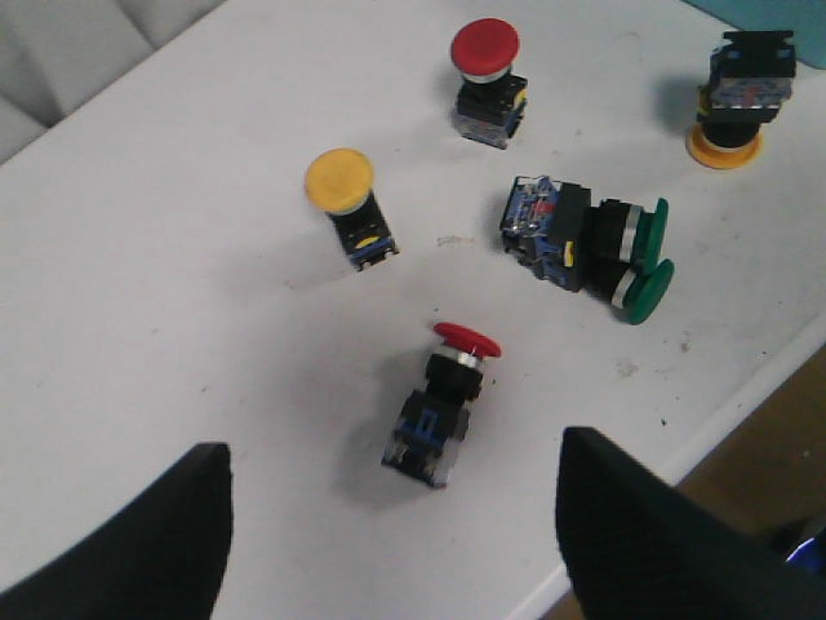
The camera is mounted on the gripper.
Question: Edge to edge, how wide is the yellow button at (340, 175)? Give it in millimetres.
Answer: approx. 35 millimetres

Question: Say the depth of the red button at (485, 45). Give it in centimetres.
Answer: approx. 33.5 centimetres

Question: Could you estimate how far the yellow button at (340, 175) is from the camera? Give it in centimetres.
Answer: approx. 31.9 centimetres

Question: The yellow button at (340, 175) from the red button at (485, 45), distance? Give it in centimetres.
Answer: approx. 10.4 centimetres

